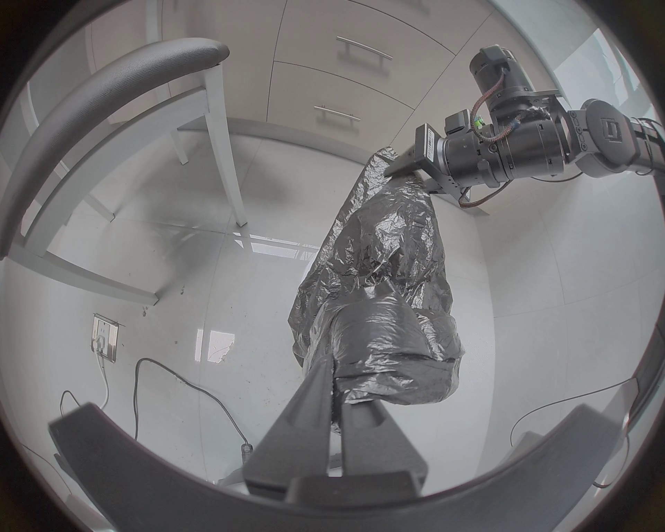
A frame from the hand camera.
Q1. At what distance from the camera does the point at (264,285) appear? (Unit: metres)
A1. 0.47 m

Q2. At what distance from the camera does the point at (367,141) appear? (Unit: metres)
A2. 0.57 m

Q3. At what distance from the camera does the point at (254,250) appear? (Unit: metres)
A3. 0.48 m

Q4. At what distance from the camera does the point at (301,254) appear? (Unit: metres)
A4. 0.53 m

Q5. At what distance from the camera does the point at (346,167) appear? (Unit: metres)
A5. 0.70 m

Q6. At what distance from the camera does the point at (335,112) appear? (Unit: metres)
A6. 0.46 m

